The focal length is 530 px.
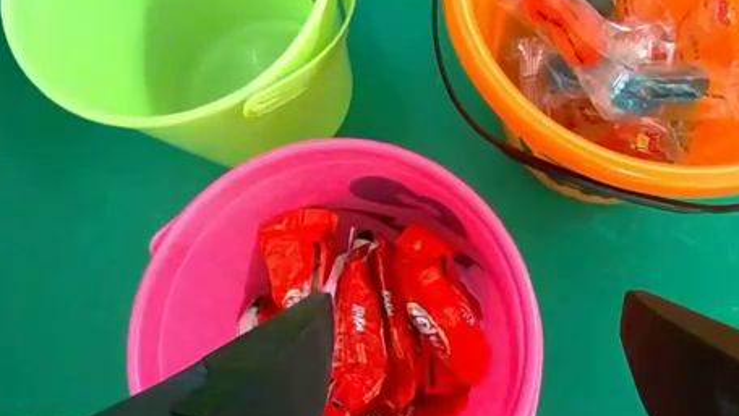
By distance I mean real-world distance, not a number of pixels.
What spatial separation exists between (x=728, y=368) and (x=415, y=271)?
0.163m

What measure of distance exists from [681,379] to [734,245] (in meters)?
0.248

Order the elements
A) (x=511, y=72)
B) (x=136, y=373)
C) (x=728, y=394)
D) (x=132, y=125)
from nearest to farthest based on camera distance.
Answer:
(x=728, y=394)
(x=136, y=373)
(x=132, y=125)
(x=511, y=72)

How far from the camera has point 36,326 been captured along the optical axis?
343mm

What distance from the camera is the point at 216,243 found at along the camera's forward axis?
22.5 cm

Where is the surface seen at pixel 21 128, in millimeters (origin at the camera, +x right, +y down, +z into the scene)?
(-227, -52, 380)

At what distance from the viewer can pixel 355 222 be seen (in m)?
0.265

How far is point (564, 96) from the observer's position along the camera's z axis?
0.245 meters

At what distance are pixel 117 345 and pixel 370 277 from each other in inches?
7.10

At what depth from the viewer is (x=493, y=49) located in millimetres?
255

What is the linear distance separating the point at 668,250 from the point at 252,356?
274 mm

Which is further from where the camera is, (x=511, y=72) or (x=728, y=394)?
(x=511, y=72)

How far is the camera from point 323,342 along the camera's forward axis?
98mm

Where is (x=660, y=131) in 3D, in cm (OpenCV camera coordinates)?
(12.7, -3.3, 21.6)

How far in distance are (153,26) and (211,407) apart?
1.014 feet

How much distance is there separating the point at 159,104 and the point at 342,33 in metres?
0.143

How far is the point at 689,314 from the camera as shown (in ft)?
0.286

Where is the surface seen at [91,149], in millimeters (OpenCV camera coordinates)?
(-177, -37, 366)

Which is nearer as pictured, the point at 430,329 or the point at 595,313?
the point at 430,329

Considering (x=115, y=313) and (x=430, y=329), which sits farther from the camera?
(x=115, y=313)

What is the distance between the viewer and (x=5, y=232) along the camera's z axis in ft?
1.191

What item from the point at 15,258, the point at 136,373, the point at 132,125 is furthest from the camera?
the point at 15,258

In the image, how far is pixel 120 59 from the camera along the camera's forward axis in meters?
0.307
